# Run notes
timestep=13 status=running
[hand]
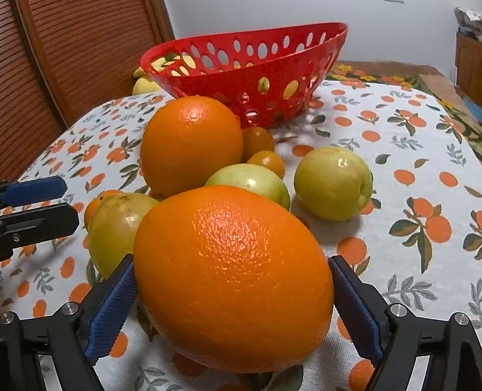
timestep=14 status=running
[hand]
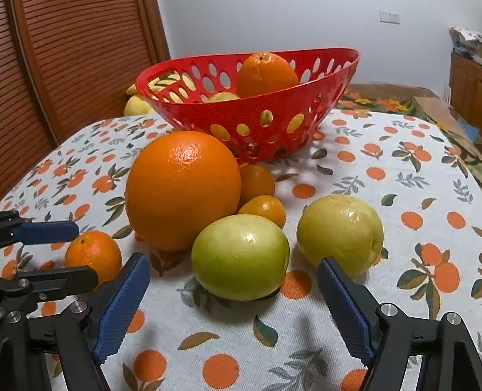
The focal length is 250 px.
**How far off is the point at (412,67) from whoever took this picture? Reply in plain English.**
That's 151.7 cm.

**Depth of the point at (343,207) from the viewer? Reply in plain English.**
I'd estimate 13.4 cm.

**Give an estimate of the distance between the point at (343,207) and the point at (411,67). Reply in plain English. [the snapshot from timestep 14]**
Estimated: 221.9 cm.

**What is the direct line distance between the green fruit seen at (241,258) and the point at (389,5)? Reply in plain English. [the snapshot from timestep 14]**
Roughly 220.3 cm in a straight line.

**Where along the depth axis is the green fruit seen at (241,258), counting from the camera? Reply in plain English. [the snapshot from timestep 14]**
Depth: 12.2 cm.

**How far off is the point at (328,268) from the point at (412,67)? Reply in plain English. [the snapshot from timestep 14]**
Looks like 226.4 cm.

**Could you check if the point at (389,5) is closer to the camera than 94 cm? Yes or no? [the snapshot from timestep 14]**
No.

